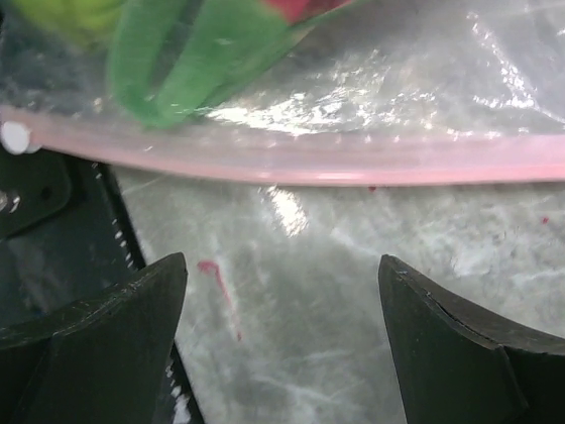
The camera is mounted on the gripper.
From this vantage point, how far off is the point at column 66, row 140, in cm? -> approx. 19.6cm
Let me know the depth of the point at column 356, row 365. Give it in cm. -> approx. 16.9cm
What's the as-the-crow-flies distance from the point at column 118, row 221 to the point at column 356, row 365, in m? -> approx. 0.133m
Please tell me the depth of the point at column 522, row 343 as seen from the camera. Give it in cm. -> approx. 6.8cm
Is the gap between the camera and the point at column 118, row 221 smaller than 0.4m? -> yes
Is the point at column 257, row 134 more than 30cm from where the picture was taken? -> no
